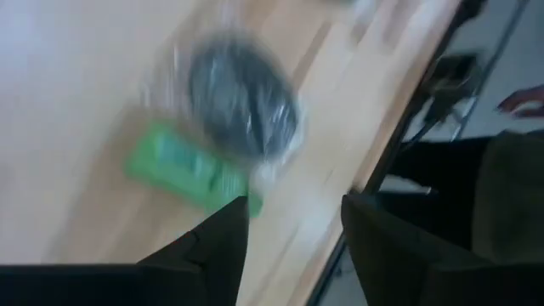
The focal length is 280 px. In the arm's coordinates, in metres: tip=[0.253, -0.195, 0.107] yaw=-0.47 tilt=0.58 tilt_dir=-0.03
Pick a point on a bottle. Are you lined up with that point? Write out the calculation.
Bottle: at (189, 166)
Going straight down, the gripper lands at: (219, 170)
Gap right in the picture ≈ -0.021 m
Gap up in the picture ≈ 0.005 m
Picture right, in the arm's axes = (cos(yaw), sin(yaw)) = (cos(-0.47), sin(-0.47)) = (0.892, -0.453)
Picture up, in the arm's axes = (-sin(yaw), cos(yaw)) = (0.453, 0.892)
Move = gap right × picture right + gap up × picture up = -0.021 × (0.892, -0.453) + 0.005 × (0.453, 0.892) = (-0.016, 0.014) m
Goal = tip + move = (0.253, -0.195) + (-0.016, 0.014) = (0.237, -0.181) m
Length of the move = √((-0.016)² + 0.014²) = 0.021 m
Lined up (within 0.02 m)? 0.021 ≥ 0.02, so no
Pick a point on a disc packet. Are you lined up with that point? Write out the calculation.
Disc packet: at (242, 105)
Going straight down, the gripper lands at: (219, 170)
Gap right in the picture ≈ 0.019 m
Gap up in the picture ≈ 0.044 m
Picture right, in the arm's axes = (cos(yaw), sin(yaw)) = (cos(-0.47), sin(-0.47)) = (0.892, -0.453)
Picture up, in the arm's axes = (-sin(yaw), cos(yaw)) = (0.453, 0.892)
Move = gap right × picture right + gap up × picture up = 0.019 × (0.892, -0.453) + 0.044 × (0.453, 0.892) = (0.037, 0.031) m
Goal = tip + move = (0.253, -0.195) + (0.037, 0.031) = (0.290, -0.164) m
Length of the move = √(0.037² + 0.031²) = 0.048 m
Lined up (within 0.02 m)? 0.048 ≥ 0.02, so no
